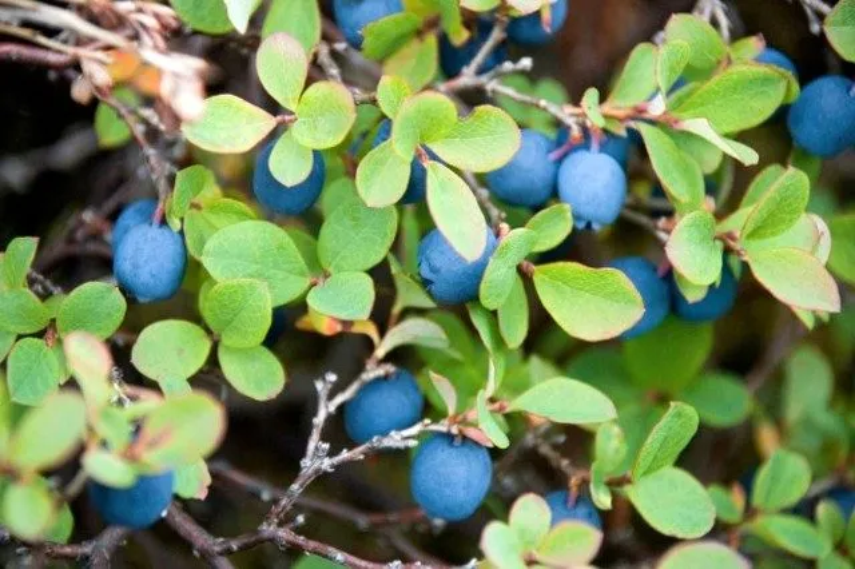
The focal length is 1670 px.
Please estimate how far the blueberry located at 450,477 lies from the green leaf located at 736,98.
0.054 m
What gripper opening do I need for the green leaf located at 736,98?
0.007 m
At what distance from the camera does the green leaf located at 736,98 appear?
0.189 m
